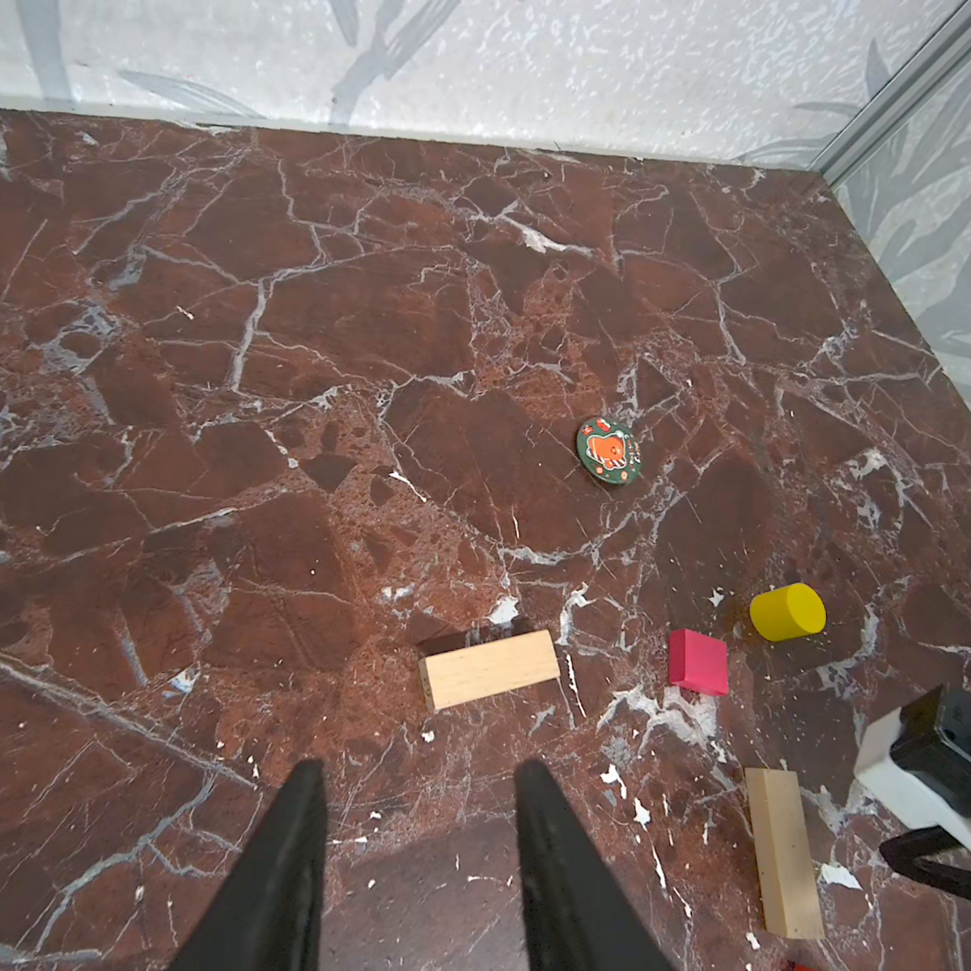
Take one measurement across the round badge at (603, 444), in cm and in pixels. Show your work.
Actual span ≈ 4.9 cm
Edge pixels: (588, 420), (629, 482)
Span in pixels = √((629 - 588)² + (482 - 420)²) = 74 px
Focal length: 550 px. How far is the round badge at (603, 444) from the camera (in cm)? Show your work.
Depth = focal length · actual span / span in pixels = 550 · 4.9 / 74 = 36.4 cm
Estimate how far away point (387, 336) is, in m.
0.373
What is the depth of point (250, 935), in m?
0.060
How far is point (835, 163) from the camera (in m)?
0.651
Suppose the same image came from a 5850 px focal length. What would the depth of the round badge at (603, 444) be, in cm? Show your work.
Depth = focal length · actual span / span in pixels = 5850 · 4.9 / 74 = 387.4 cm
